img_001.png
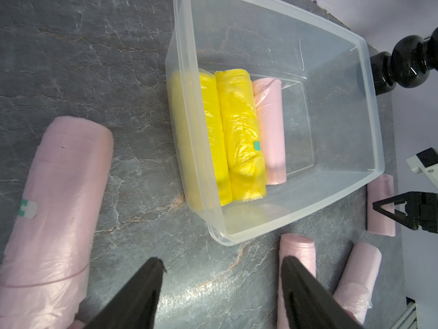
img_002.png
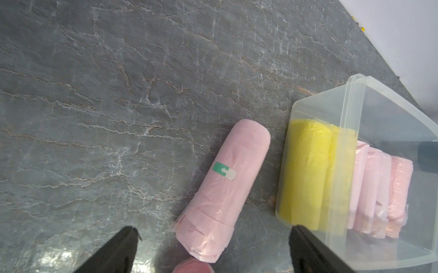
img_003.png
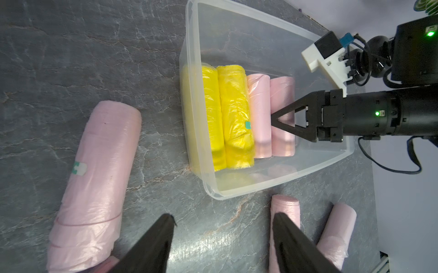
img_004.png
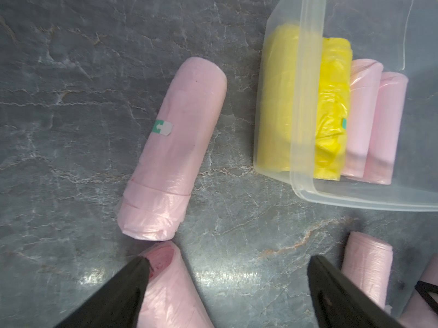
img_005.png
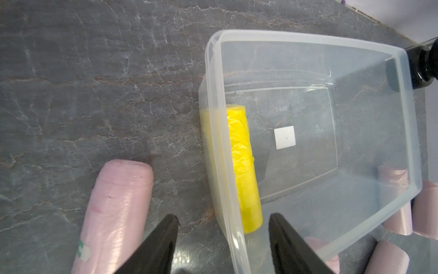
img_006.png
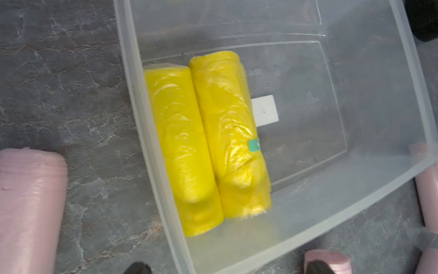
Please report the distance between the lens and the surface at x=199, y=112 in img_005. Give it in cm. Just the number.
19.9
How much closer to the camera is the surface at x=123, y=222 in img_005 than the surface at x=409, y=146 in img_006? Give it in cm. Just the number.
16.3
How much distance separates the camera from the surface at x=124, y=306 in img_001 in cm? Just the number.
6.3
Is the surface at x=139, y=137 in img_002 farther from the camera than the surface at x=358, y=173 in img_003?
nope
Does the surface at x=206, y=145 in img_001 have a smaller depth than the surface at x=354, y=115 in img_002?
yep
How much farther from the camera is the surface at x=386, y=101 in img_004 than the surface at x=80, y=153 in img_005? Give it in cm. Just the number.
6.0
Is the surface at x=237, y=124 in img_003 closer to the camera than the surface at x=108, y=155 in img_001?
nope
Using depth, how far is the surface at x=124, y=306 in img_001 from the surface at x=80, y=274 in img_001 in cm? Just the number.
10.5
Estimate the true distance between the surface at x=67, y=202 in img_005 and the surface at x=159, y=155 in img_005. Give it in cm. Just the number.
9.2
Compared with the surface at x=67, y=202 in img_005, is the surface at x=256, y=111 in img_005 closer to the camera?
nope
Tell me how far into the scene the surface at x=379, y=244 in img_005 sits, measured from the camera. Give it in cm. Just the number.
33.4
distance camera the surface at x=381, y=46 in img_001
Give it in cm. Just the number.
55.5
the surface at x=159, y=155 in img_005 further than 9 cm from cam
yep
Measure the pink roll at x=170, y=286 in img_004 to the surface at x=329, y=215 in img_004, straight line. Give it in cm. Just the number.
22.5
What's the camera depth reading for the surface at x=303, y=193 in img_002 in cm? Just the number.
22.8
